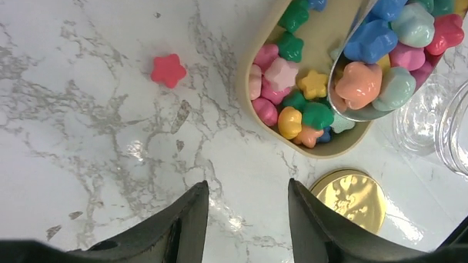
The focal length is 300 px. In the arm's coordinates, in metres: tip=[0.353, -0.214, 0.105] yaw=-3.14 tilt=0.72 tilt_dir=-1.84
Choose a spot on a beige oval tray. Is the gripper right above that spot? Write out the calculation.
Beige oval tray: pixel (327, 26)
Where the gripper would land: (221, 151)
Gap right in the image ≈ 0.086 m
Gap up in the image ≈ 0.098 m
Image right, in the arm's axes = (cos(yaw), sin(yaw)) = (cos(-3.14), sin(-3.14)) = (-1.000, -0.002)
Image up, in the arm's axes = (-sin(yaw), cos(yaw)) = (0.002, -1.000)
Move = gap right · image right + gap up · image up = 0.086 · (-1.000, -0.002) + 0.098 · (0.002, -1.000) = (-0.086, -0.098) m
Goal = tip + move = (0.353, -0.214) + (-0.086, -0.098) = (0.267, -0.312) m
Distance to move = √((-0.086)² + (-0.098)²) = 0.130 m
Lined up (within 0.02 m)? 0.130 ≥ 0.02, so no
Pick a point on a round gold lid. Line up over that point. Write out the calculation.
Round gold lid: pixel (348, 191)
Where the gripper would land: (221, 151)
Gap right in the image ≈ 0.112 m
Gap up in the image ≈ -0.041 m
Image right, in the arm's axes = (cos(yaw), sin(yaw)) = (cos(-3.14), sin(-3.14)) = (-1.000, -0.002)
Image up, in the arm's axes = (-sin(yaw), cos(yaw)) = (0.002, -1.000)
Move = gap right · image right + gap up · image up = 0.112 · (-1.000, -0.002) + (-0.041) · (0.002, -1.000) = (-0.112, 0.041) m
Goal = tip + move = (0.353, -0.214) + (-0.112, 0.041) = (0.241, -0.173) m
Distance to move = √((-0.112)² + 0.041²) = 0.119 m
Lined up before the move (within 0.02 m)? 0.119 ≥ 0.02, so no
